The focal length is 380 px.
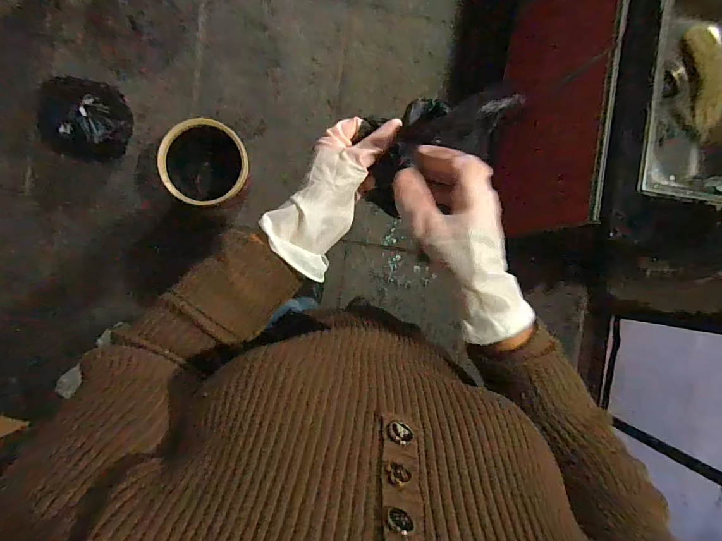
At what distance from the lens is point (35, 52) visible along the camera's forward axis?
1264 millimetres

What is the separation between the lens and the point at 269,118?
1.477 meters

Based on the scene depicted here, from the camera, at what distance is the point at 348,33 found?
1.444 m

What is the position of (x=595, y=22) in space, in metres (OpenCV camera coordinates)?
(0.753, -0.798, 1.229)

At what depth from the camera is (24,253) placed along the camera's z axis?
1.343 meters

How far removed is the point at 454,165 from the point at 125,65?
4.885 feet

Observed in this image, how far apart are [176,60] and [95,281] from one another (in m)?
0.864

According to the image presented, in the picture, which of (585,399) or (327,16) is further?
(327,16)

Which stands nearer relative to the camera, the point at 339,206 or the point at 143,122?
the point at 339,206

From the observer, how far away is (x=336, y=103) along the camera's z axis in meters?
1.416

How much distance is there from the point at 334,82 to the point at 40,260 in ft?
3.995

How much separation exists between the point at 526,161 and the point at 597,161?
632 millimetres

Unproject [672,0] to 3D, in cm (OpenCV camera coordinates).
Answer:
(62.8, -54.5, 77.2)

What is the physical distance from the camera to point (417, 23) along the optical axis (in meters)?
1.486

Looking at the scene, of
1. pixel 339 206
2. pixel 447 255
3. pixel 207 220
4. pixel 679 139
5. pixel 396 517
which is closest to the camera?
pixel 396 517

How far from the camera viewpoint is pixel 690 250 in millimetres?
937

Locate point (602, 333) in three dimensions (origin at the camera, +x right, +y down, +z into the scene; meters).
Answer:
(0.966, 0.251, 1.527)

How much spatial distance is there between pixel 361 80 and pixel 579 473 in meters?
1.419

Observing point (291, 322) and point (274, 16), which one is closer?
point (291, 322)

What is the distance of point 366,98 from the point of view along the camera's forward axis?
143.0 cm

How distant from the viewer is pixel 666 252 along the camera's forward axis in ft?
3.369

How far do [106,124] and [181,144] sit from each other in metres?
0.246

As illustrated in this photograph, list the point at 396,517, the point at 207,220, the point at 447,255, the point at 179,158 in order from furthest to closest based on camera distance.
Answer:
the point at 207,220 > the point at 179,158 > the point at 447,255 > the point at 396,517
